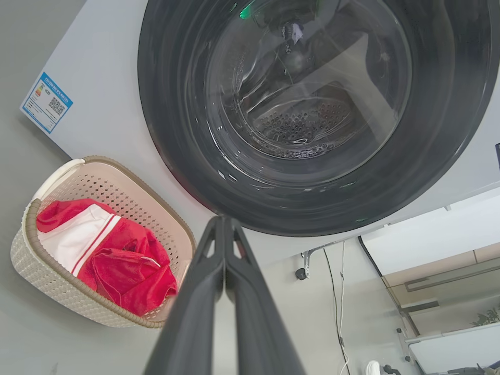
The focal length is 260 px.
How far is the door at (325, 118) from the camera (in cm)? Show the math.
True size ≈ 44.4 cm
Edge pixels: (145, 118), (482, 118)
Apparent size = 482 - 145 = 337 px
Depth = focal length · true size / apparent size = 260 · 44.4 / 337 = 34.3 cm
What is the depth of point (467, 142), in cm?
31.2
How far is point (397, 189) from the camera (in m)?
0.374
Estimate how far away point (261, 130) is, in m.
0.442
